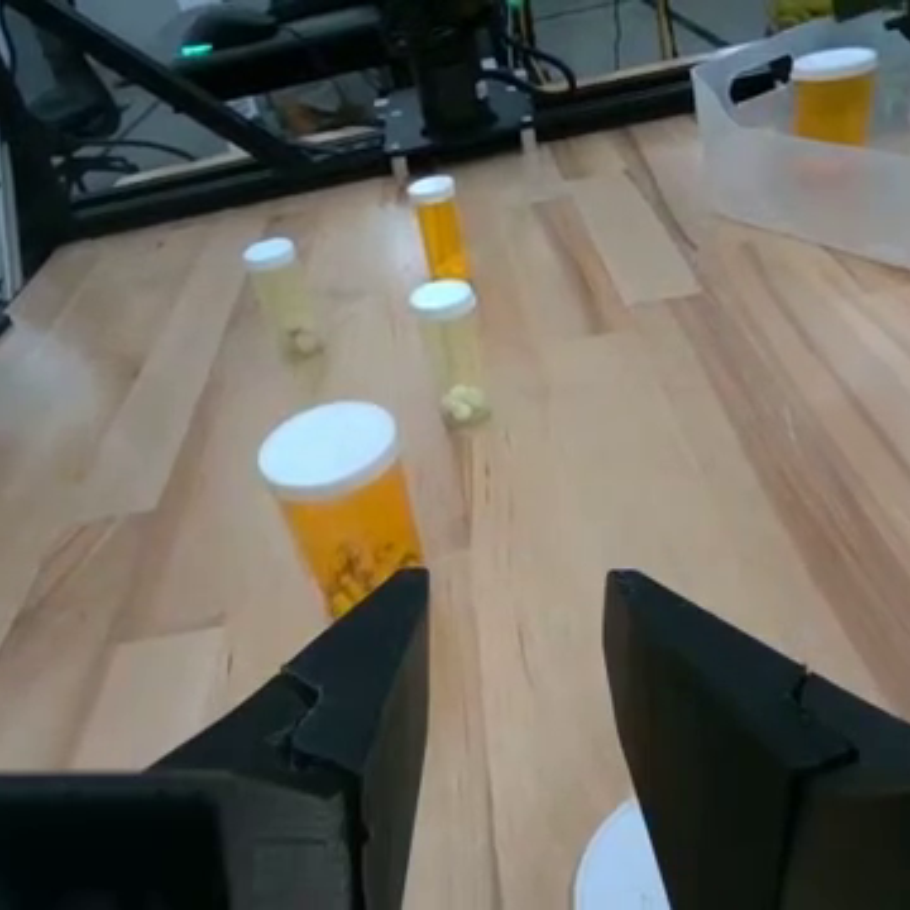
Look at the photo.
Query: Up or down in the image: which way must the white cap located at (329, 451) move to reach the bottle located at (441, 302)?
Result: up
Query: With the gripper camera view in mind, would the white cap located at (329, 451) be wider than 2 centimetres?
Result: yes
